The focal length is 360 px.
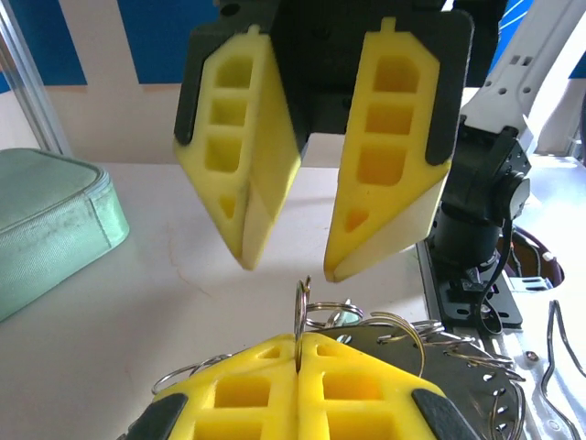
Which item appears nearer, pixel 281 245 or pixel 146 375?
pixel 146 375

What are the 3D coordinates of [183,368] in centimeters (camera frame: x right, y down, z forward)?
(-9.5, 12.8, 30.9)

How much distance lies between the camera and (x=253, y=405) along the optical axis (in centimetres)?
7.4

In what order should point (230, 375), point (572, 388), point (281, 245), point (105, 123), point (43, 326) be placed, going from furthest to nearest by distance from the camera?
point (105, 123) → point (281, 245) → point (43, 326) → point (572, 388) → point (230, 375)

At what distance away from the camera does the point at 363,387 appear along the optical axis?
0.237ft

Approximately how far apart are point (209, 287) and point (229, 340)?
0.254 feet

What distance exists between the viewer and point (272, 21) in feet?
0.33

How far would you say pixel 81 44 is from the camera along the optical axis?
0.66 m

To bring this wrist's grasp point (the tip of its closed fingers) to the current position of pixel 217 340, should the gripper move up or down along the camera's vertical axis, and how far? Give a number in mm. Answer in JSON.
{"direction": "down", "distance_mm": 77}

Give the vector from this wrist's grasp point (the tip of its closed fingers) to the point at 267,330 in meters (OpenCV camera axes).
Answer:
(-0.026, 0.070, 0.247)

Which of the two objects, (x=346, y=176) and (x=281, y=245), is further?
(x=281, y=245)

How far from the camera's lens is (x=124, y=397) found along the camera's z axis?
0.29m

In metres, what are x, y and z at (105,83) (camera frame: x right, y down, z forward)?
(-0.367, -0.265, 0.698)

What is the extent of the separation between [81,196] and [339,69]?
1.243 ft

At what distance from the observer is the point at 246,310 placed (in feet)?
1.19

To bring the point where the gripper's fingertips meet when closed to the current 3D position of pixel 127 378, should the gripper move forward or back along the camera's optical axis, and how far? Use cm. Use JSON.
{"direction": "forward", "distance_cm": 21.1}

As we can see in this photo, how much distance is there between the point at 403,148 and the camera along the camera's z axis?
8.6cm

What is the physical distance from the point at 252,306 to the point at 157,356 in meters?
0.10

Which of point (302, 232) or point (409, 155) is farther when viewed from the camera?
point (302, 232)

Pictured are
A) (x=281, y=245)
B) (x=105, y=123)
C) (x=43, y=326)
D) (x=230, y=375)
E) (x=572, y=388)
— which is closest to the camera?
(x=230, y=375)

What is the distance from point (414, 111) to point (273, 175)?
4.6 centimetres

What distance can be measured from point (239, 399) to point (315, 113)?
4.32 inches

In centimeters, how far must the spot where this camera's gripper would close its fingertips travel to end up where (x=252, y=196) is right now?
4.3

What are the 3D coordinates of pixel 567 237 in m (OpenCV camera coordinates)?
(0.330, 0.022, 0.429)

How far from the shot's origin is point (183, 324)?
352 mm

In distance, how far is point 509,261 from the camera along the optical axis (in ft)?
1.32

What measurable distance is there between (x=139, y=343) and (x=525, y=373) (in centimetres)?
33.4
